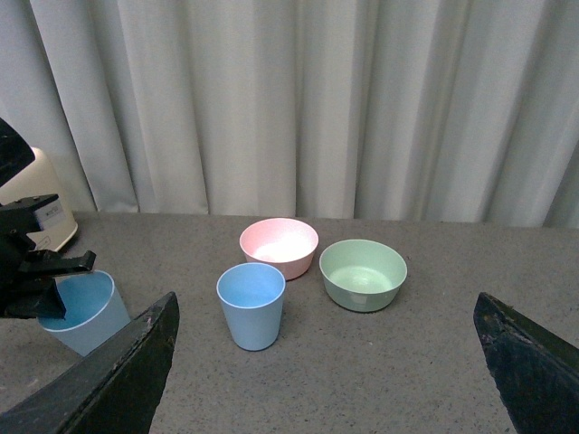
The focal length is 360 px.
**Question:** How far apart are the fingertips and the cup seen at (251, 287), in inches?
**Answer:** Roughly 14.1in

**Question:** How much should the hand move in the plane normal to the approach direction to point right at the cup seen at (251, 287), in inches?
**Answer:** Left 2.2in and down 8.9in

